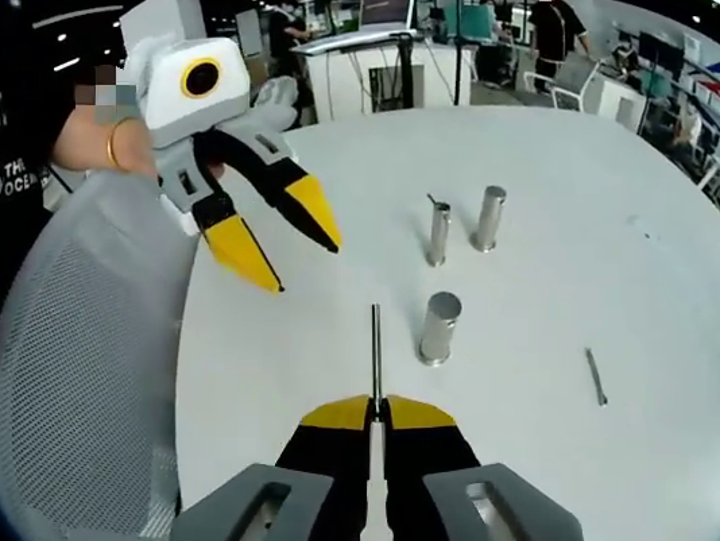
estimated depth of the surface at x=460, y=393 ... 18 cm
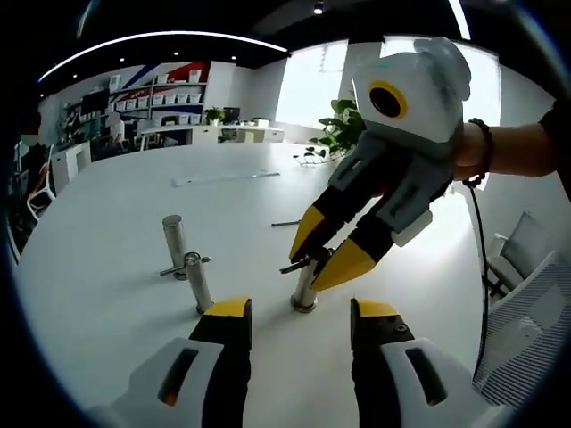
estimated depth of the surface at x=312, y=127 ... 324 cm
